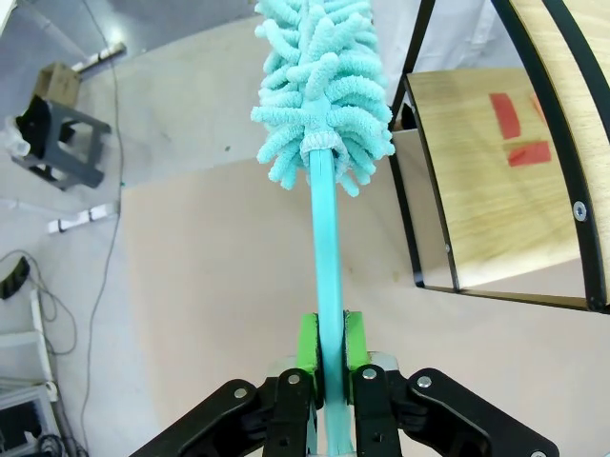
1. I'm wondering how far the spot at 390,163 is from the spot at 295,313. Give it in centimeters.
23.2 centimeters
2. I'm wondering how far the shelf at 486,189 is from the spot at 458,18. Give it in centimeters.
32.9 centimeters
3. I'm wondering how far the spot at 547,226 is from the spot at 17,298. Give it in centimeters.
226.9 centimeters
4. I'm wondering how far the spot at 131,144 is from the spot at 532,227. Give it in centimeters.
169.6 centimeters
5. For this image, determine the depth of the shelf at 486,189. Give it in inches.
10.7 inches
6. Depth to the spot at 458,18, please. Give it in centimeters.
41.6 centimeters
